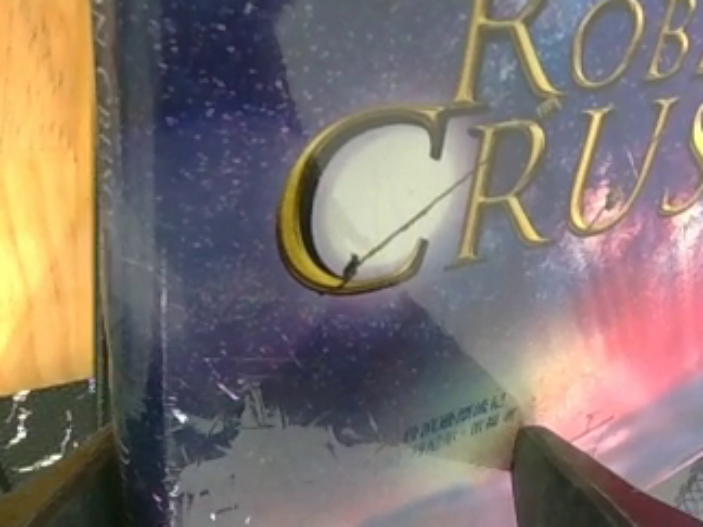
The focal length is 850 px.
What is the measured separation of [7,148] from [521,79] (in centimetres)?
23.4

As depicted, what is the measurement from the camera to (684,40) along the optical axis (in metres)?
0.117

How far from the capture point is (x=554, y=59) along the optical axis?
4.16 inches

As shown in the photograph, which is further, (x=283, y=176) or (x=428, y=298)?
(x=428, y=298)

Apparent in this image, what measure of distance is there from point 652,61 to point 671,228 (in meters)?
0.033

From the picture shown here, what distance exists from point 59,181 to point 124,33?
245 mm

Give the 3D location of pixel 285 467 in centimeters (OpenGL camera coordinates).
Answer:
(-0.9, -2.8, -11.4)

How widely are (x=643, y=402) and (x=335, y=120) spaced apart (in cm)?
10.0

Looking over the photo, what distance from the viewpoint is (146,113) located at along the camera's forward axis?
81 mm

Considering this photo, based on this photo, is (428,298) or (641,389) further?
(641,389)

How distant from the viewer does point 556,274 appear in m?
0.127

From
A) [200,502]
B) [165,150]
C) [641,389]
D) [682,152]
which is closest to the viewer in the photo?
[165,150]

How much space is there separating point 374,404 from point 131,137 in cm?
5.4

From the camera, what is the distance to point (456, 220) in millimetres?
110

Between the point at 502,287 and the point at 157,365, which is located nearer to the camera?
the point at 157,365

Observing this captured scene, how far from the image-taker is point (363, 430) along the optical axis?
12.0cm

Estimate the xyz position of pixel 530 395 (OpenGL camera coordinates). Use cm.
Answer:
(2.9, -2.2, -13.9)

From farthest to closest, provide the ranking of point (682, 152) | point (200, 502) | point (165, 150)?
point (682, 152) → point (200, 502) → point (165, 150)

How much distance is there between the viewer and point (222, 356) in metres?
0.099

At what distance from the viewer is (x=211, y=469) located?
0.107 m

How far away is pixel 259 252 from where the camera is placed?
9.5cm

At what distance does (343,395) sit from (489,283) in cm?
2.6

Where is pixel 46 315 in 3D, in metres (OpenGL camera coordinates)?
(-0.119, -0.021, -0.330)
